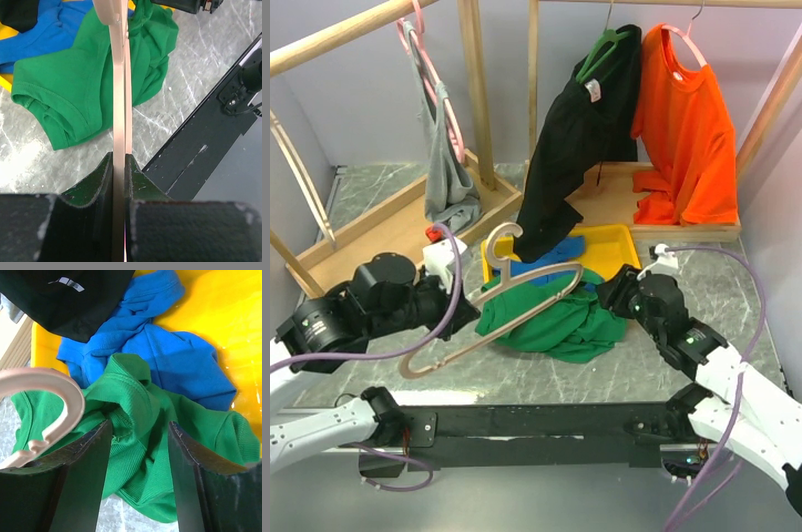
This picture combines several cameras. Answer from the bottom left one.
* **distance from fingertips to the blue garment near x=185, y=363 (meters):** 0.142
